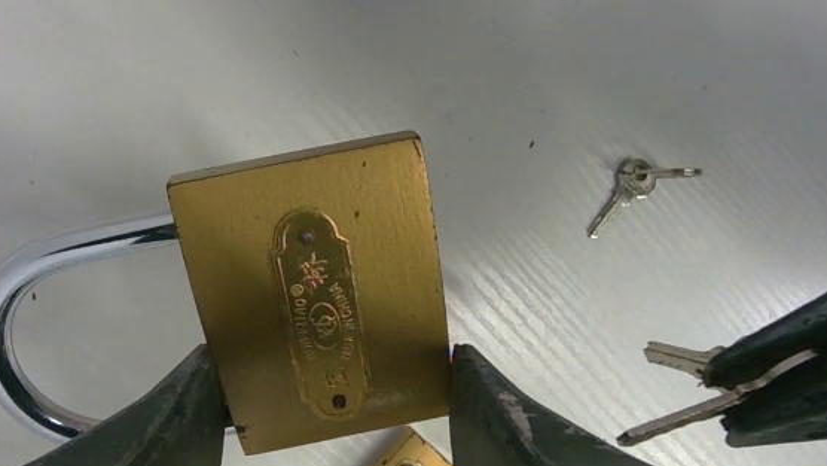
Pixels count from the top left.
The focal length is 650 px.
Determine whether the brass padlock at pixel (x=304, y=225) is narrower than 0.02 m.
no
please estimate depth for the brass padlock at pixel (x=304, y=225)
125 mm.
